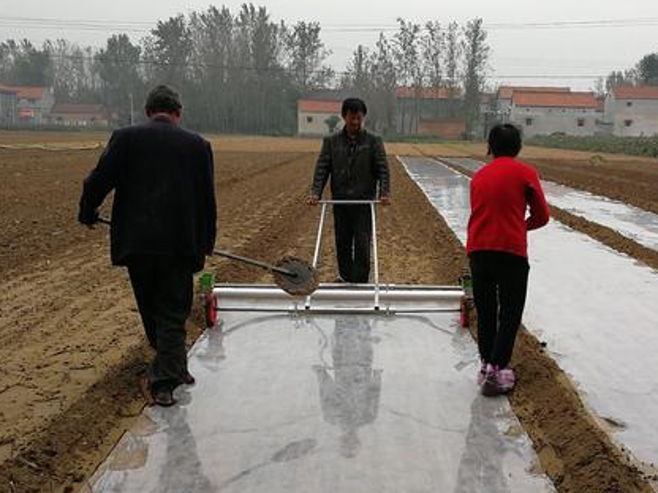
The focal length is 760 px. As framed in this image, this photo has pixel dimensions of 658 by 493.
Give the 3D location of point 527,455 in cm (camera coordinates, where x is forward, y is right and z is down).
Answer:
(381, 101, 107)

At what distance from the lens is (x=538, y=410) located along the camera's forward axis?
14.5 ft

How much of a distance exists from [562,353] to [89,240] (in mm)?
7509

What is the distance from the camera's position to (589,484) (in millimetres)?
3423

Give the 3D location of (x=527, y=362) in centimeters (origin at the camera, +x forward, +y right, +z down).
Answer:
(530, 141, 83)

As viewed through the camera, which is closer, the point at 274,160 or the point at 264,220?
the point at 264,220

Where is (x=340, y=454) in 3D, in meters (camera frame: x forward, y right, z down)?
(3.82, 0.06, 1.04)

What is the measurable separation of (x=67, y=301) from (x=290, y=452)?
4201 mm

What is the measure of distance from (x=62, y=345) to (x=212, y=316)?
113 cm

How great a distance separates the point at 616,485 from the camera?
10.9ft

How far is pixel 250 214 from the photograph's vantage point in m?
14.5

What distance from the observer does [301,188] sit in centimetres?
2051

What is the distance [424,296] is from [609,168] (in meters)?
29.5

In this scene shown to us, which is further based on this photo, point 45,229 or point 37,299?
point 45,229

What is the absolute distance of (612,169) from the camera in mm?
31980

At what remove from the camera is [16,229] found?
11892mm

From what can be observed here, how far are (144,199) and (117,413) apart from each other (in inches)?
49.1

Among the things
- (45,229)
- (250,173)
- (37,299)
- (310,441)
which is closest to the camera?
(310,441)

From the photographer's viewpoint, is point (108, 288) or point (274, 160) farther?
point (274, 160)

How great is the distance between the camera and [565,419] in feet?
13.8

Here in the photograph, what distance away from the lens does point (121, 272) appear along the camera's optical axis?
868 cm

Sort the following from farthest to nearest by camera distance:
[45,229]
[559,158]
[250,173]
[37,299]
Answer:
[559,158]
[250,173]
[45,229]
[37,299]

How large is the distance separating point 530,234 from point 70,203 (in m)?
9.26
